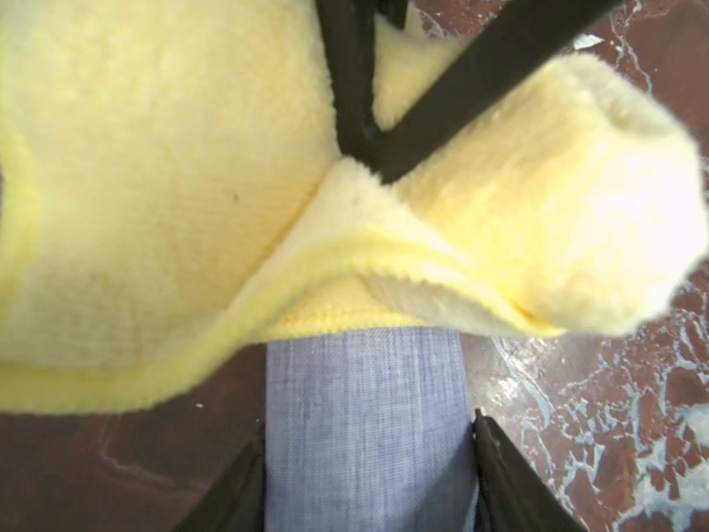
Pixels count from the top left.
does the spot at pixel x=247, y=436 sit further than 200 mm away from the lens
A: Yes
B: No

B

Say the depth of the spot at pixel x=450, y=420.
A: 154 mm
B: 79 mm

B

Which has more distance from the camera: the spot at pixel x=391, y=49 or the spot at pixel x=84, y=512?
A: the spot at pixel x=391, y=49
B: the spot at pixel x=84, y=512

B

Does the spot at pixel x=399, y=487 lie beyond 94 mm of the camera?
A: Yes
B: No

B

If I'm looking through this camera, how far away is the spot at pixel x=586, y=381?
A: 61 mm
B: 110 mm

B

Work out how far the spot at pixel x=447, y=184 is from the camera's viewpoint.
A: 104 mm
B: 59 mm

B

In three-dimensional space, how far apart are the spot at pixel x=399, y=487 and the spot at pixel x=586, y=381?
A: 26 mm
B: 48 mm
C: 168 mm
D: 90 mm

D

